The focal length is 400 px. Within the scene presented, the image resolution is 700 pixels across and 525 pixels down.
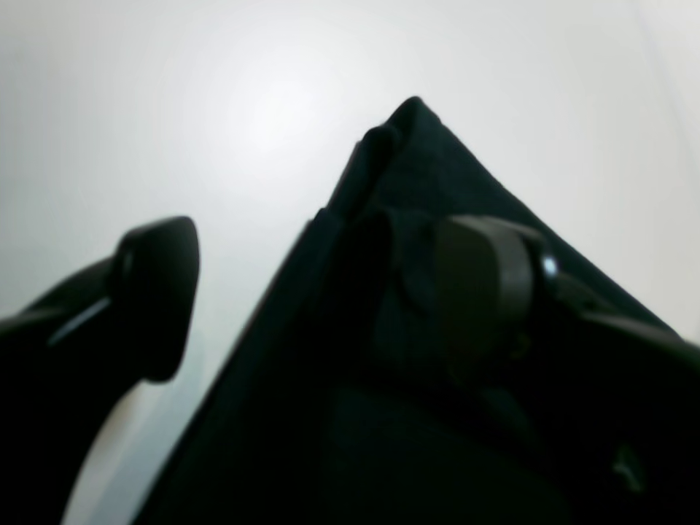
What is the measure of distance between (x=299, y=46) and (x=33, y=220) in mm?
129

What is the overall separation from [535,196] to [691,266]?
151 mm

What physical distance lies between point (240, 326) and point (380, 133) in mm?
101

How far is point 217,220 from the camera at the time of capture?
15.6 cm

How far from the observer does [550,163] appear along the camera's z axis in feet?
0.78

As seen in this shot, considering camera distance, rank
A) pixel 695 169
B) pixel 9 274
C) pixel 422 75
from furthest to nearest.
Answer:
1. pixel 695 169
2. pixel 422 75
3. pixel 9 274

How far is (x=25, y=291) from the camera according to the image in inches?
4.99

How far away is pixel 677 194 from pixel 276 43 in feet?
0.95

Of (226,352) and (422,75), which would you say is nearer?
(226,352)

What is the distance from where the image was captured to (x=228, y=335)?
144 mm

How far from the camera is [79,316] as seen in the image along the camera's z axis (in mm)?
62

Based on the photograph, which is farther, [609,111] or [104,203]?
[609,111]

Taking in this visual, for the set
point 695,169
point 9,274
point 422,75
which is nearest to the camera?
point 9,274

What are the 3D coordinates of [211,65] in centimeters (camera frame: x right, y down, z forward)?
(-5.7, -8.1, 16.0)

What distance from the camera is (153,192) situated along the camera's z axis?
0.15 meters

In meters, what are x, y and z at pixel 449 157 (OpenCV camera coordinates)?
(0.042, -0.045, 0.174)

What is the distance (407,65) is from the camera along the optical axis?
20.1 cm

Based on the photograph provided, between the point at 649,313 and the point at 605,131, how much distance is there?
118 millimetres

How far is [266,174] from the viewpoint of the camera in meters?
0.17

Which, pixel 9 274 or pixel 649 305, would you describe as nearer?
pixel 9 274

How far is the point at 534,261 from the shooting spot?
7.4cm

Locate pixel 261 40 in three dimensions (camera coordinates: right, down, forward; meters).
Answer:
(-0.039, -0.096, 0.170)

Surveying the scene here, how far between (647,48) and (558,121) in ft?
0.38
